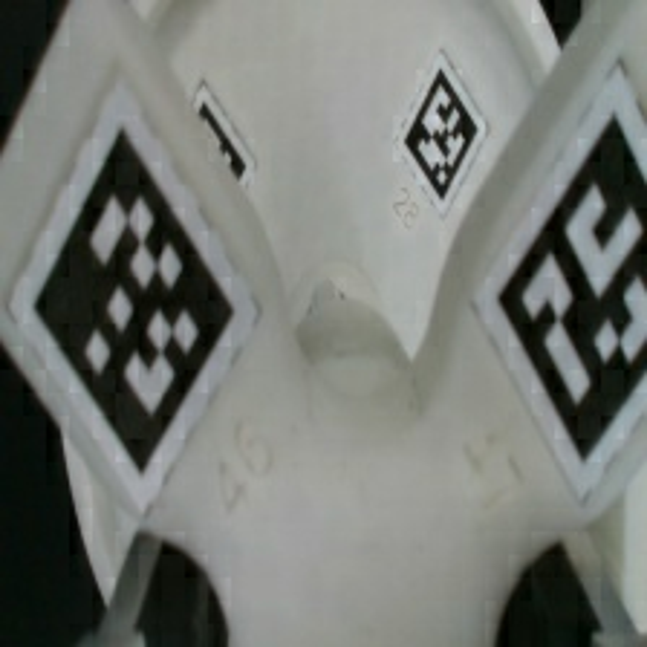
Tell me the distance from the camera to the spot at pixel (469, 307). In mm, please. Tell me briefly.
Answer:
Maybe 63mm.
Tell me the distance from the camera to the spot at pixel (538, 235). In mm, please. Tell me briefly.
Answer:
Maybe 61mm.
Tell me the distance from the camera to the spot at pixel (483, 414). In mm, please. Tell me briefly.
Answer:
Maybe 66mm.
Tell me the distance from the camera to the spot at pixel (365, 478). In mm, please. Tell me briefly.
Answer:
Maybe 68mm.
